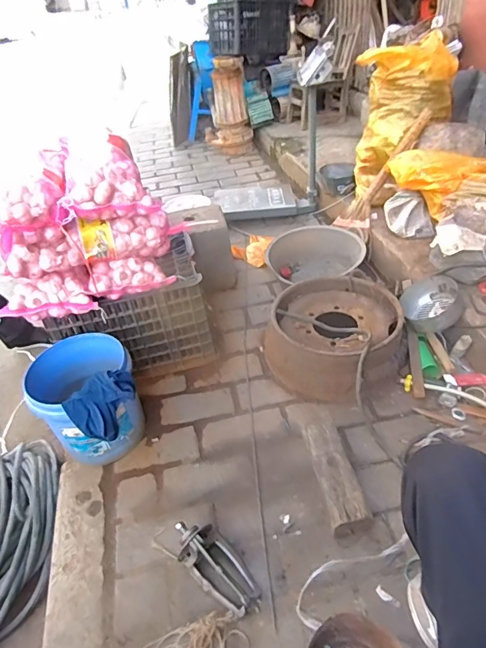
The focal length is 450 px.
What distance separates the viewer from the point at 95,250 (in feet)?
3.965

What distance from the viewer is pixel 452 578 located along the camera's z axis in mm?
522

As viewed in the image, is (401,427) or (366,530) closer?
(366,530)

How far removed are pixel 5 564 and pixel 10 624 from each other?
0.136 m

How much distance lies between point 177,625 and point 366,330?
0.904 metres

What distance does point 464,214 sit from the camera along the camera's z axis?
5.039 feet

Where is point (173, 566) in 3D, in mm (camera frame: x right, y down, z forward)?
(-155, 540, 1005)

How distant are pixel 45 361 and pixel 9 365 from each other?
35.78 inches

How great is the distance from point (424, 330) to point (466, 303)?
15.1cm

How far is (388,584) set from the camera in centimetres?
93.0

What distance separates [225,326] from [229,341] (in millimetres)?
101

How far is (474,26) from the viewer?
193.9 cm

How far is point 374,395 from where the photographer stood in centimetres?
133.0

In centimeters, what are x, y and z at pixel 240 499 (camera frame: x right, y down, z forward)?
(-0.6, 43.7, 112.6)

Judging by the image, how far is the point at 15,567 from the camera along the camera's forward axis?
1.148 m

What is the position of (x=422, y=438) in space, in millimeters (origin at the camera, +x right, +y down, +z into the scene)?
(473, 301, 1188)

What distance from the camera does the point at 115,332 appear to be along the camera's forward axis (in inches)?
53.38

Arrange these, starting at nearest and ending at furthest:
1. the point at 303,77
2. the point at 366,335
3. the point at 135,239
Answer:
the point at 135,239, the point at 366,335, the point at 303,77

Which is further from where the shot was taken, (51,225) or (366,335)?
(366,335)

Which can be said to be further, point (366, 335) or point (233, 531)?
point (366, 335)

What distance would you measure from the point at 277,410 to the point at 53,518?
671 millimetres

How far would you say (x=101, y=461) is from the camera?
123.5 cm

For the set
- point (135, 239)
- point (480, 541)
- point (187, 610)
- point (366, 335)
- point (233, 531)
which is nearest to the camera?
point (480, 541)
